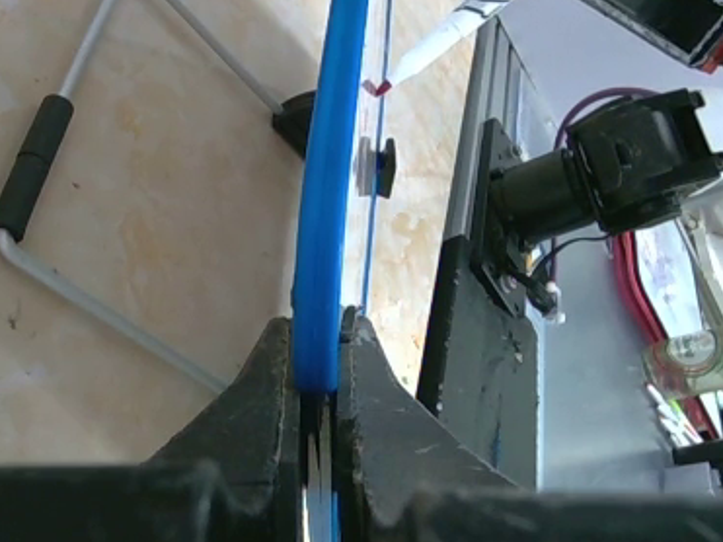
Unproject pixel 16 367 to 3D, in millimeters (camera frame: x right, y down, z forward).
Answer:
(-95, 27, 205)

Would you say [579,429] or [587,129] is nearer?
[587,129]

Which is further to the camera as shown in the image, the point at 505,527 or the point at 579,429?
the point at 579,429

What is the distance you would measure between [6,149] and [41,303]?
0.159ft

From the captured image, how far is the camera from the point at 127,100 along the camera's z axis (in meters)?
0.28

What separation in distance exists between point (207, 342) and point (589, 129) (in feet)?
1.18

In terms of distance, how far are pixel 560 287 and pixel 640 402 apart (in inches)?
8.64

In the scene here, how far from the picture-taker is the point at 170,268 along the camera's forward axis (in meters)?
0.27

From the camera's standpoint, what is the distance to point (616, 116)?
52.6 cm

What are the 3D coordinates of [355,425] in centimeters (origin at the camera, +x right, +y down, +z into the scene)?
(-0.1, 1.8, 9.1)

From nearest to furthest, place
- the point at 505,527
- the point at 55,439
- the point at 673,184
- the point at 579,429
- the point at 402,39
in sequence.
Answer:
the point at 505,527 → the point at 55,439 → the point at 673,184 → the point at 402,39 → the point at 579,429

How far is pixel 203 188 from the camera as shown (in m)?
0.30

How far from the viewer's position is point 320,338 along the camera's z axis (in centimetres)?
10.0

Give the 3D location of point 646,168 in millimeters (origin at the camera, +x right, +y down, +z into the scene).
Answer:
(189, -68, 514)

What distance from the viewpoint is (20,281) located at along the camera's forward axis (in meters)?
0.21

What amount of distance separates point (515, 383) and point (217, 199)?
289 millimetres

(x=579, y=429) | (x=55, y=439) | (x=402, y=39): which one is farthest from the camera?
(x=579, y=429)

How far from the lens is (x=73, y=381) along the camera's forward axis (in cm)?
22.0

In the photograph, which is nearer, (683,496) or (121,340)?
(683,496)

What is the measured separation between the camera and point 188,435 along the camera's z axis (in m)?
0.09

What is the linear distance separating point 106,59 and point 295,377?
8.26 inches

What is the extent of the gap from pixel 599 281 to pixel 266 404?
0.79m

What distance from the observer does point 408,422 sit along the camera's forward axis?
93 millimetres
